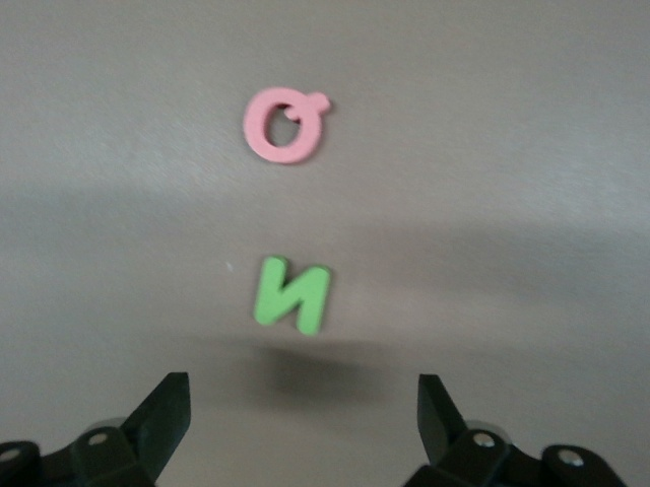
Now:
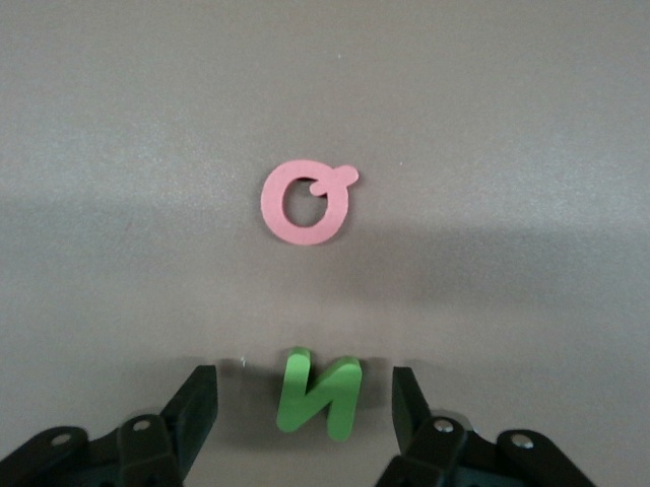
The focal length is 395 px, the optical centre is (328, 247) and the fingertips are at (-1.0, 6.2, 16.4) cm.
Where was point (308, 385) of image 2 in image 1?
[282, 285]
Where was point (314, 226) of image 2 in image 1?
[290, 147]
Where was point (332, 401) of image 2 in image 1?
[303, 300]
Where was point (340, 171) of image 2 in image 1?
[313, 98]
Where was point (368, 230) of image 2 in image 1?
[340, 153]
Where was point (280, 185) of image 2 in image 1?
[260, 109]
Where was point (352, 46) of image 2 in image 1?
out of view
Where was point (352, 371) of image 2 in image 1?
[320, 274]
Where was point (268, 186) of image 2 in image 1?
[249, 110]
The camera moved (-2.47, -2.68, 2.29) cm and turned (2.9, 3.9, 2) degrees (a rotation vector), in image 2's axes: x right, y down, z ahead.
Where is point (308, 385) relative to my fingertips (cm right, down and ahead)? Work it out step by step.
Same point in image 1: (282, 285)
Lens distortion: small
Without the rotation = (282, 285) rotated by (-2.9, -3.9, -2) degrees = (256, 308)
Shift in y = 308 - 385 = -77 px
Pixels from centre = 308 - 247 = 61 px
Depth = (focal length * move down - pixels from centre * move ahead) / shift = (395 * (-2.68) - 61 * 2.29) / (-77) = (-1058.6 - 139.69) / (-77) = -1198.29 / (-77) = 15.6 cm
Right of the camera = (x - centre x) * depth / focal length = (308 - 328) * 15.6 / 395 = -0.8 cm
Down from the camera = (y - centre y) * depth / focal length = (385 - 247) * 15.6 / 395 = 5.5 cm
Offset = (right, down, depth) - fingertips = (-0.8, 5.5, 15.6) - (-1.0, 6.2, 16.4) = (0.2, -0.7, -0.8) cm
Is that point where the fingertips would close? yes
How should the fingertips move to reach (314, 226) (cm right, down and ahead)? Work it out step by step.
Same point in image 1: (290, 147)
Lens distortion: small
Without the rotation = (290, 147) rotated by (-2.9, -3.9, -2) degrees = (260, 169)
Shift in y = 169 - 226 = -57 px
Pixels from centre = 169 - 247 = -78 px
Depth = (focal length * move down - pixels from centre * move ahead) / shift = (395 * (-2.68) - (-78) * 2.29) / (-57) = (-1058.6 - (-178.62)) / (-57) = -879.98 / (-57) = 15.4 cm
Right of the camera = (x - centre x) * depth / focal length = (314 - 328) * 15.4 / 395 = -0.5 cm
Down from the camera = (y - centre y) * depth / focal length = (226 - 247) * 15.4 / 395 = -0.8 cm
Offset = (right, down, depth) - fingertips = (-0.5, -0.8, 15.4) - (-1.0, 6.2, 16.4) = (0.5, -7.0, -1.0) cm
Is that point where the fingertips would close? no
